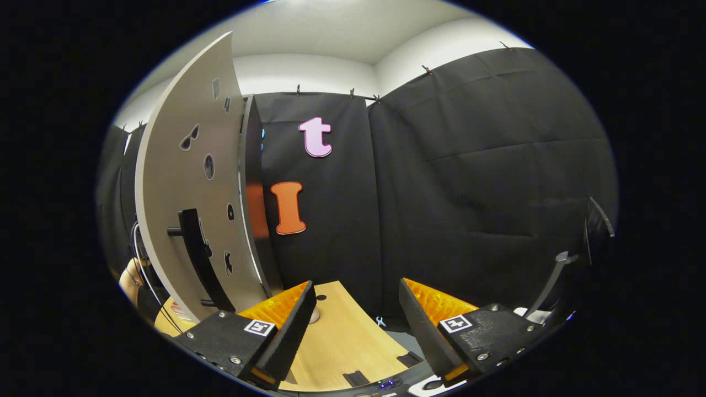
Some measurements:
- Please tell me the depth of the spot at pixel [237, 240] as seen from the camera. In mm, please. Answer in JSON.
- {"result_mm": 145}
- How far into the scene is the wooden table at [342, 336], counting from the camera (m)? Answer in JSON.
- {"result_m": 0.212}
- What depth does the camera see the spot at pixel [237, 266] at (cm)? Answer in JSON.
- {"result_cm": 12.7}
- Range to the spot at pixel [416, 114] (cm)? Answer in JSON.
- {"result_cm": 35.8}
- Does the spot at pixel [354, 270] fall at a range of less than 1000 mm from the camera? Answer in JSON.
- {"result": true}
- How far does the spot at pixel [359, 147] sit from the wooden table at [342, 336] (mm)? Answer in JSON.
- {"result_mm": 510}
